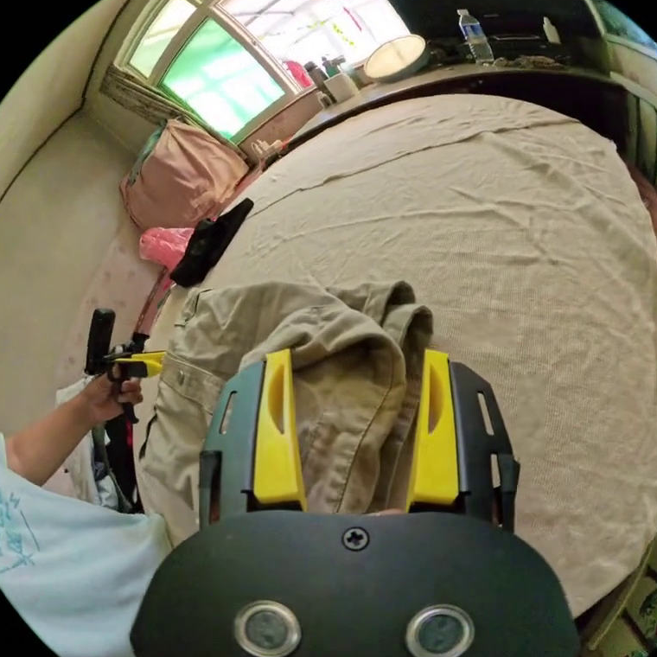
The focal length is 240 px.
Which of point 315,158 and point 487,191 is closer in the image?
point 487,191

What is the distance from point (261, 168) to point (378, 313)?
1.547 metres

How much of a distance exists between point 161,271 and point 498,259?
2.594 meters

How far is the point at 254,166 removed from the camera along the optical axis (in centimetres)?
159.0

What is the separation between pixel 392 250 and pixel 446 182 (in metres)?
0.122

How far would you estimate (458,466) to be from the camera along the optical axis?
5.7 cm

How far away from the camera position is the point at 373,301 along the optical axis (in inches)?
7.46

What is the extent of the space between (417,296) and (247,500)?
7.34 inches

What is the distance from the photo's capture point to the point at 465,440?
6.4 centimetres

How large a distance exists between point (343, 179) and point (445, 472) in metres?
0.453

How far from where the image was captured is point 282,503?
55 mm

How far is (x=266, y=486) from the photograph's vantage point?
0.058 meters

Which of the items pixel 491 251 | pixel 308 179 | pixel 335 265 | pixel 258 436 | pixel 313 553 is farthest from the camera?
pixel 308 179

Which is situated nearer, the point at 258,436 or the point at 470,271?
the point at 258,436

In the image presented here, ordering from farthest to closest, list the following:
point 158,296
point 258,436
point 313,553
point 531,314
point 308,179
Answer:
point 158,296 > point 308,179 > point 531,314 > point 258,436 > point 313,553

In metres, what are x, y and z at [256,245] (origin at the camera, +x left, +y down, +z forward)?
(0.141, -0.161, 0.449)

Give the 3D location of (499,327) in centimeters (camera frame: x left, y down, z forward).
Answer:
(-11.8, -0.3, 14.2)

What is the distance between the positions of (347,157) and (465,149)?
0.830 feet

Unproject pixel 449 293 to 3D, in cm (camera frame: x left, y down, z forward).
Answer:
(-9.6, -3.0, 17.8)

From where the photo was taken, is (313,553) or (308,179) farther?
(308,179)

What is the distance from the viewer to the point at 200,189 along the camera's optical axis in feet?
4.690

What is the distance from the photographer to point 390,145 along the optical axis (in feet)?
1.215

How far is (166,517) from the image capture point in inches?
10.58
